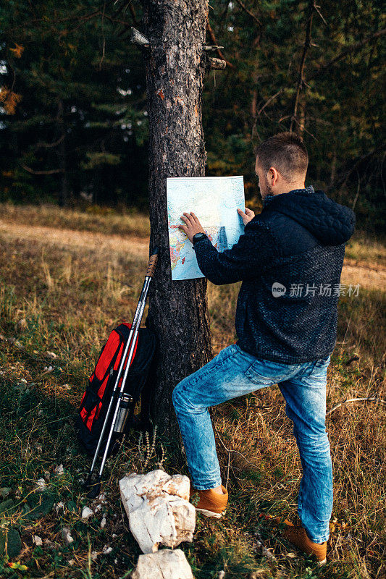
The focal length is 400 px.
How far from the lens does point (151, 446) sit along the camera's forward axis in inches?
110

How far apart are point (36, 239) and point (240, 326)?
7.52 metres

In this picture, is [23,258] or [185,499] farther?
[23,258]

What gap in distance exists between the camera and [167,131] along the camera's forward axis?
8.52 feet

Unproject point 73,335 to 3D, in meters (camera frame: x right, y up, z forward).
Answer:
(-1.30, -0.50, 4.32)

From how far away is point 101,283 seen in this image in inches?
238

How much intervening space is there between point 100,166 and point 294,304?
17.7m

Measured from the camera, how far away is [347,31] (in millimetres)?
5117

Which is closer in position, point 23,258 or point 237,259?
point 237,259

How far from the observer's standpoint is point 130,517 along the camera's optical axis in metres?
2.10

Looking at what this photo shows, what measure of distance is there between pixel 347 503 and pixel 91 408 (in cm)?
185

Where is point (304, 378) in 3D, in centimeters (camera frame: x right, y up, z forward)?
(60, -48, 214)

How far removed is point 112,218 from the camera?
47.5 ft

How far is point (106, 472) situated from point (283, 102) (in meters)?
5.47

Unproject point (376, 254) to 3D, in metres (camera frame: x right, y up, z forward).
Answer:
(5.39, 1.03, 11.61)

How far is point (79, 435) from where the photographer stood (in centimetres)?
287

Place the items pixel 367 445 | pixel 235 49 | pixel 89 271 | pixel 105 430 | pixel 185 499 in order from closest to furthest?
pixel 185 499 → pixel 105 430 → pixel 367 445 → pixel 235 49 → pixel 89 271

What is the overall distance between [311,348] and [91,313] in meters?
3.56

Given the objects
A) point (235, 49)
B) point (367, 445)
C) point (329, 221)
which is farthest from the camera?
point (235, 49)

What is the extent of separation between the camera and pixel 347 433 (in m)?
3.17

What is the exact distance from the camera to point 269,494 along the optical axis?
2.59 m

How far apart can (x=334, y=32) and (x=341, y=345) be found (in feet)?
15.8

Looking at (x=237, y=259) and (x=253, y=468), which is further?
(x=253, y=468)
